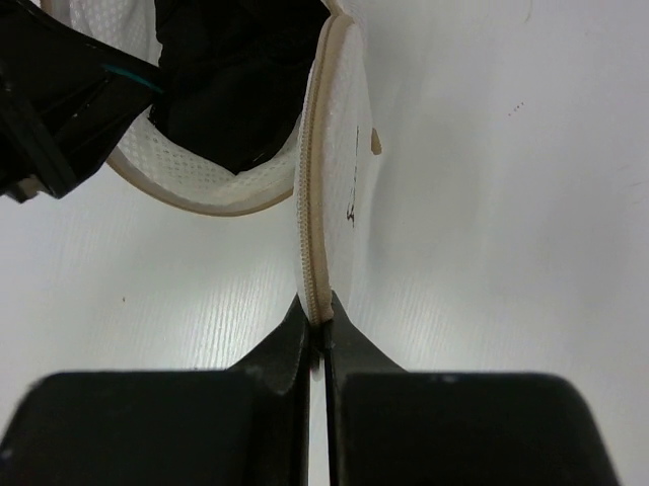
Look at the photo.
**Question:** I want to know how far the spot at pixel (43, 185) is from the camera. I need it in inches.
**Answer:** 6.0

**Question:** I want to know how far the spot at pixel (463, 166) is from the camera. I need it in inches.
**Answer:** 11.6

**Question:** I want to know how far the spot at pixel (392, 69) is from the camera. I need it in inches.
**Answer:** 11.8

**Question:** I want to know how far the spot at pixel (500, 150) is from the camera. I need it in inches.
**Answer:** 11.5

